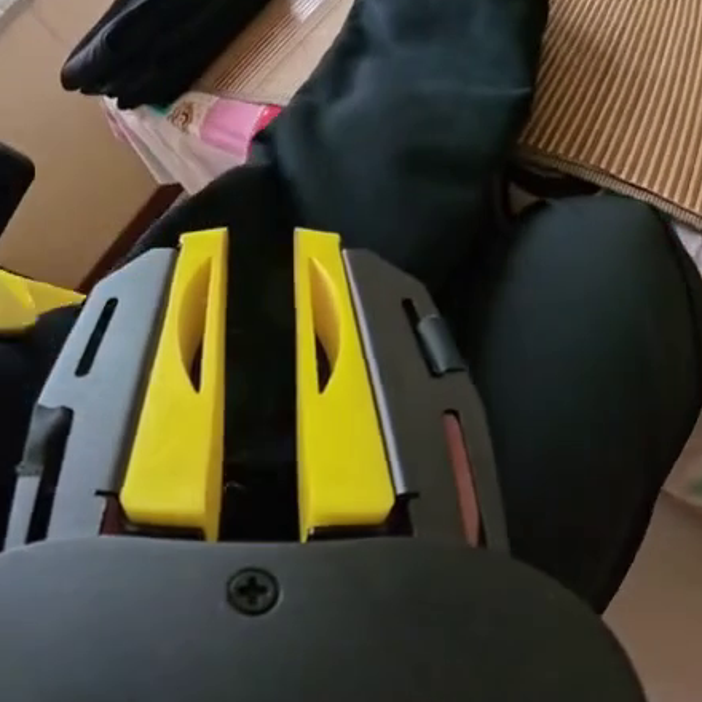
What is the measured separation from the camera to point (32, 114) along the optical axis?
3.557 ft

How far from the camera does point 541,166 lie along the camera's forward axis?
335 millimetres

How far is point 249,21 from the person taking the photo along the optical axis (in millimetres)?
674

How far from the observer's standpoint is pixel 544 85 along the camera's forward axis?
0.353 m

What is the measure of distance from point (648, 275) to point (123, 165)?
1661mm

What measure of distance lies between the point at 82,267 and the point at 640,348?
1781 mm

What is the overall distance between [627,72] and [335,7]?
482mm

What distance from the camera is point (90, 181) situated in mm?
1342

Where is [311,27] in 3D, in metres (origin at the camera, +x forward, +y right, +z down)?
(0.582, -0.042, -0.503)

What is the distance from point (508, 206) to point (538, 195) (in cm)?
2.8

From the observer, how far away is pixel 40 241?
1.343m

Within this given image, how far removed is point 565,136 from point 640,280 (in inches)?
7.01

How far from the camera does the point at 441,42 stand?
0.350m

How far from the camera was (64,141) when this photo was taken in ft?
3.952

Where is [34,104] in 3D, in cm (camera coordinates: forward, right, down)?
(107.1, -104.5, -79.3)

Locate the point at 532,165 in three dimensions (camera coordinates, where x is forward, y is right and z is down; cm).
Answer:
(33.9, 15.6, -14.4)

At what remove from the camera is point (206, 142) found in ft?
1.932
